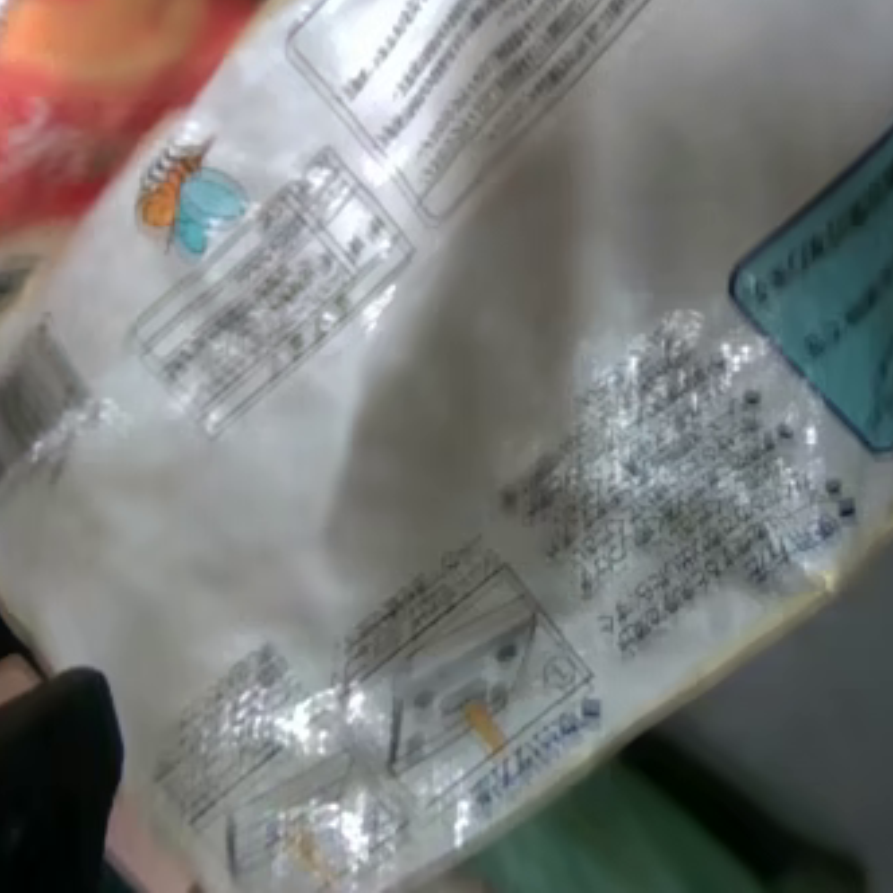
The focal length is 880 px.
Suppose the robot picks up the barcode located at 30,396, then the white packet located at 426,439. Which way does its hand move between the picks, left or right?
right
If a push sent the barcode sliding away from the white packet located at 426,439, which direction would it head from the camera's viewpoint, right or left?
left
